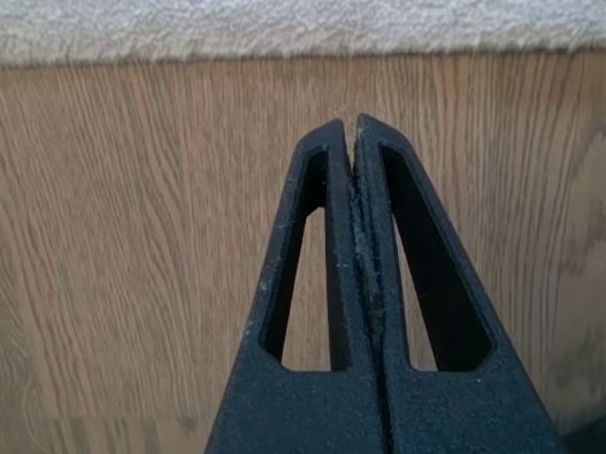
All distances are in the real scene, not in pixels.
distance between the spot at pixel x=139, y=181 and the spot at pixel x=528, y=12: 0.262 m
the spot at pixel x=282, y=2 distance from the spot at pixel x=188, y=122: 0.098 m
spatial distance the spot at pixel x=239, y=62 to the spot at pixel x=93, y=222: 0.151 m
